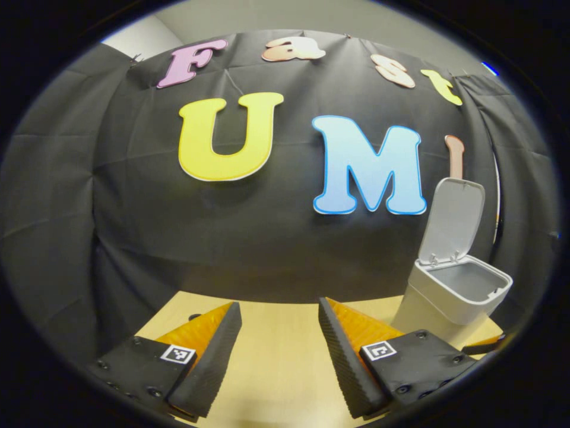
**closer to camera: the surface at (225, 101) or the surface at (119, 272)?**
The nearer one is the surface at (225, 101).

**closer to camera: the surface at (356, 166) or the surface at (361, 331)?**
The nearer one is the surface at (361, 331).

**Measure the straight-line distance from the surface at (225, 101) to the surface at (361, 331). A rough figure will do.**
That's roughly 27 inches.

